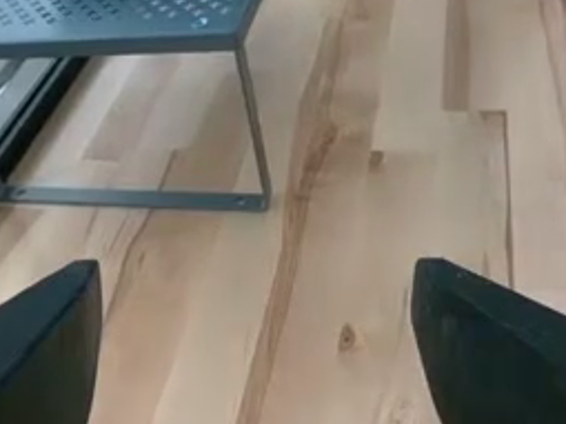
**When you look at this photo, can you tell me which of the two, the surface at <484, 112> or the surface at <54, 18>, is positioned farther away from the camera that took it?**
surface at <484, 112>

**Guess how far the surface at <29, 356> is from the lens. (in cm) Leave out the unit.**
7.2

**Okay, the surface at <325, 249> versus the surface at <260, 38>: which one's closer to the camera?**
surface at <325, 249>

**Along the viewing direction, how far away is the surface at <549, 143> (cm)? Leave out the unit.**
48.2

